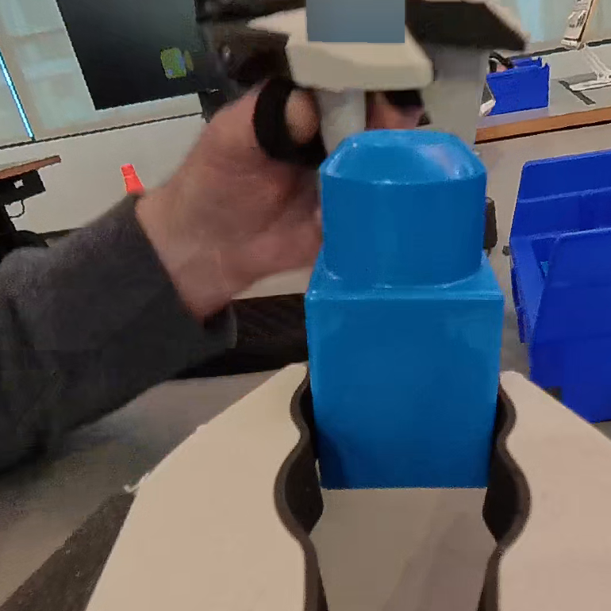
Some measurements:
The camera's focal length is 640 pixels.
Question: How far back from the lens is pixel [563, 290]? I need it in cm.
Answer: 28.1

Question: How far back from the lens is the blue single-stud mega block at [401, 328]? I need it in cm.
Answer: 10.1

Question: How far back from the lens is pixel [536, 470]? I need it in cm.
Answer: 8.9

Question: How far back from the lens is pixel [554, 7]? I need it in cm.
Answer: 461.1

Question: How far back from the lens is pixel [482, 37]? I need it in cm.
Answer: 24.2

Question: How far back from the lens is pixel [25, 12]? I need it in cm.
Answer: 559.5

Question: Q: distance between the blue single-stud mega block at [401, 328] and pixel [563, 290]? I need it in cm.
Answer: 20.8

